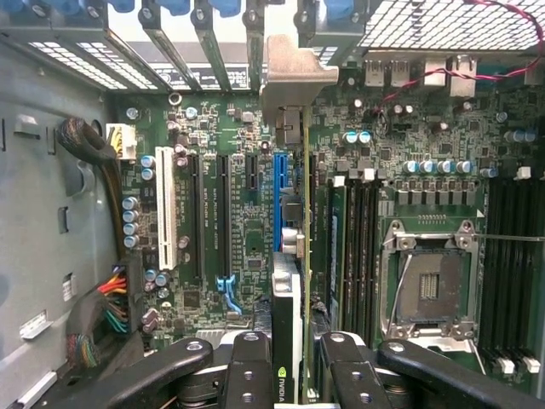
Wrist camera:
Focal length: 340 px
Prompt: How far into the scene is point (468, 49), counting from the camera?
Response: roughly 0.208 m

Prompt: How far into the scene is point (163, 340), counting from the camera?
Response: roughly 0.256 m

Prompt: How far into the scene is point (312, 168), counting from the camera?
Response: roughly 0.242 m

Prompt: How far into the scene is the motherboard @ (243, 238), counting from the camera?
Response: roughly 0.251 m

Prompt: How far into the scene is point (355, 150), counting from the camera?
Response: roughly 0.246 m

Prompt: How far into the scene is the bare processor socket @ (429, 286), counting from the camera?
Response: roughly 0.258 m

